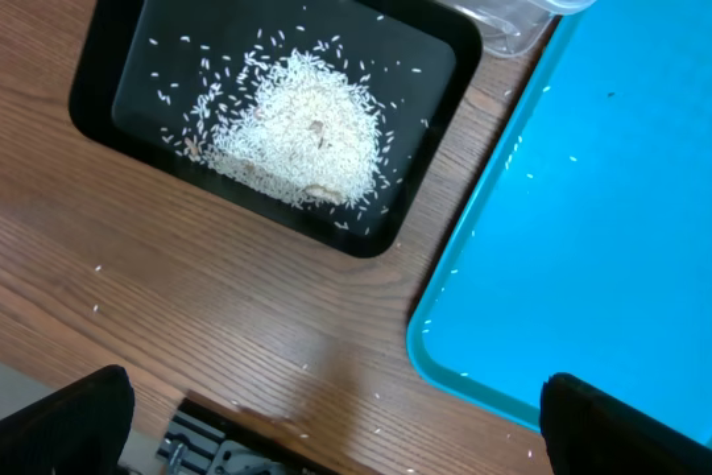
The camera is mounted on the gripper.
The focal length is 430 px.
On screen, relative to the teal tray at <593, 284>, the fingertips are lower.
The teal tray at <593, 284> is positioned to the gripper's right.
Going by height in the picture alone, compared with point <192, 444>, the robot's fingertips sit higher.
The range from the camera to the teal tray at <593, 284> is 0.35 meters.
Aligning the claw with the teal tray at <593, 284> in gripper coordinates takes 0.21 meters right and 0.12 meters down.
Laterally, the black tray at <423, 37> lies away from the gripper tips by 0.06 meters right.
